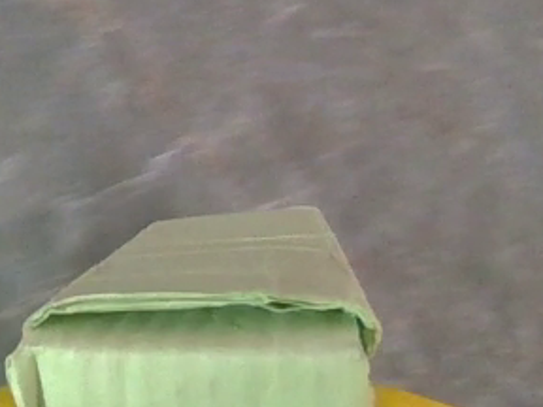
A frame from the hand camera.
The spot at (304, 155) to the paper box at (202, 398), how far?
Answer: 16.0 cm
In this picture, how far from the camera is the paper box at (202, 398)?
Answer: 8.3 cm
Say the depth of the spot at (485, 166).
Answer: 28.0 cm
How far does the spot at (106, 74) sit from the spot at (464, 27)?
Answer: 14.1 cm
